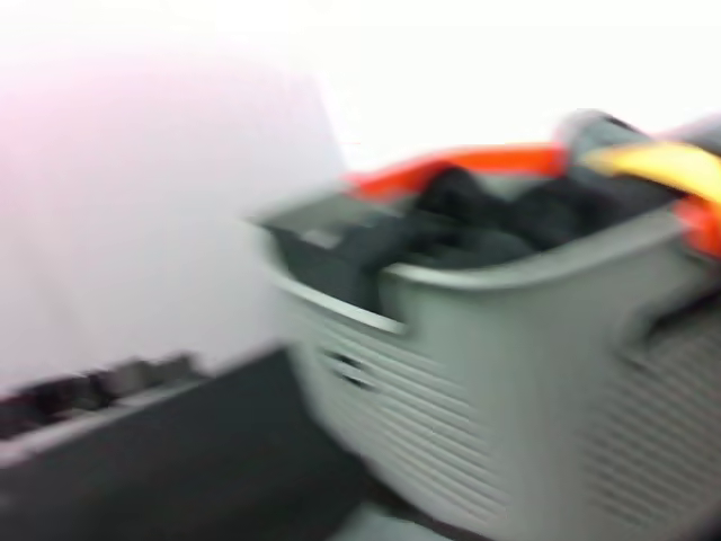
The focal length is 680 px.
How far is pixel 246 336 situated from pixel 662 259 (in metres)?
0.596

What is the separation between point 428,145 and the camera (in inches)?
30.95

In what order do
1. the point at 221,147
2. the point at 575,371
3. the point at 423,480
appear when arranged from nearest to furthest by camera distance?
1. the point at 575,371
2. the point at 423,480
3. the point at 221,147

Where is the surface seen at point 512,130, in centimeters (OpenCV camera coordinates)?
(14.5, -14.3, 69.1)

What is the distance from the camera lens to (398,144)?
0.822m

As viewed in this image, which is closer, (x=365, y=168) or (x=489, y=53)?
(x=489, y=53)

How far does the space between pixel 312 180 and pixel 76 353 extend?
13.57 inches

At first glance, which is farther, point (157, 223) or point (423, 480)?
point (157, 223)

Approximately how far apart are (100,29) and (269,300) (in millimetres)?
358

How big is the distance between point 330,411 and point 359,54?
1.459 feet

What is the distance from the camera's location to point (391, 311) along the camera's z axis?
15.94 inches

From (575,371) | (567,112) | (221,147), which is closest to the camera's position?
(575,371)

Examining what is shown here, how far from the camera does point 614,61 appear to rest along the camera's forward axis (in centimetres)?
58.5

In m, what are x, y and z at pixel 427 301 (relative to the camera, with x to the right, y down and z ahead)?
(0.031, 0.015, 0.358)

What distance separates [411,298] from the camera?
0.372 meters

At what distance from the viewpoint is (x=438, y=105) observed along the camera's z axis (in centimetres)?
75.1

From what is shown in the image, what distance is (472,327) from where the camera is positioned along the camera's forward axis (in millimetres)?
339

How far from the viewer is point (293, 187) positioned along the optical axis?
0.861 m

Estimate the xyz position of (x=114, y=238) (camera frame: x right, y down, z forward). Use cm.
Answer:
(-28.0, -3.7, 75.9)

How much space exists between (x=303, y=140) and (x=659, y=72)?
436 millimetres

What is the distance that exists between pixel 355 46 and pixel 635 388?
57.7 cm

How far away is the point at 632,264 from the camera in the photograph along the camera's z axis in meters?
0.339

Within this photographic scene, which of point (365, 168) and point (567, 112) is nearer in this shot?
point (567, 112)
